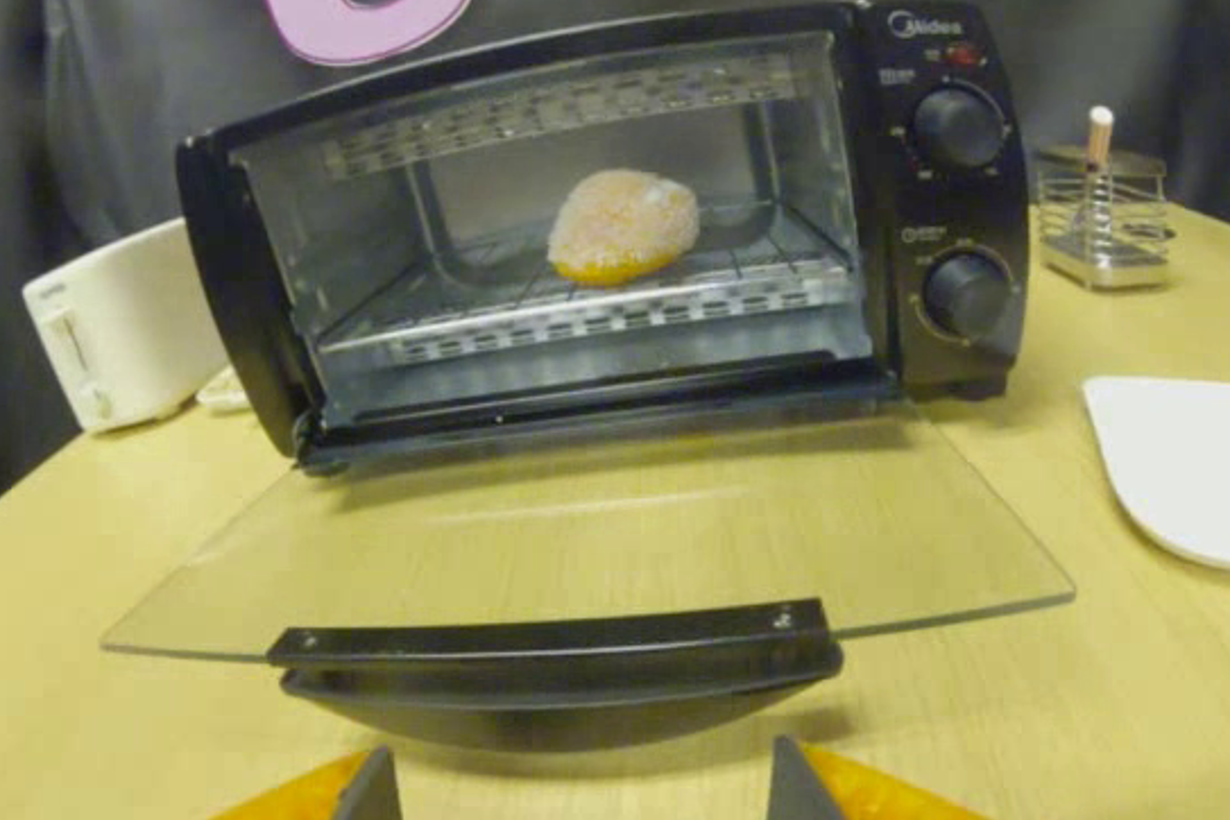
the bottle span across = not visible
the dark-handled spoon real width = not in frame
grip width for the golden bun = 6.8 centimeters
